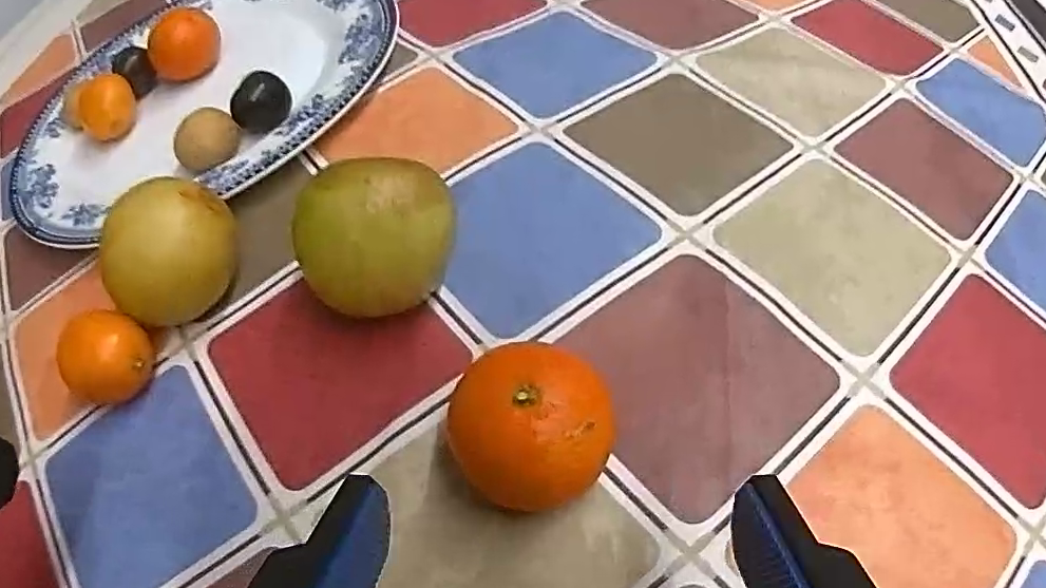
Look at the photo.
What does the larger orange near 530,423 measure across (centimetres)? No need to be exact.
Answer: Around 4 centimetres across.
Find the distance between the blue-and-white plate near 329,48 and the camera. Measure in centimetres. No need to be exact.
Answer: Its depth is about 28 centimetres.
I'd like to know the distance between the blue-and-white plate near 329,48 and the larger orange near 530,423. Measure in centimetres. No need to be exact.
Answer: Straight line: 23 centimetres.
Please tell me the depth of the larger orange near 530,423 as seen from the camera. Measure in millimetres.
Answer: It's roughly 143 millimetres from the lens.
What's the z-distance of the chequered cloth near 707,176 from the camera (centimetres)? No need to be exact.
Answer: That's 23 centimetres.
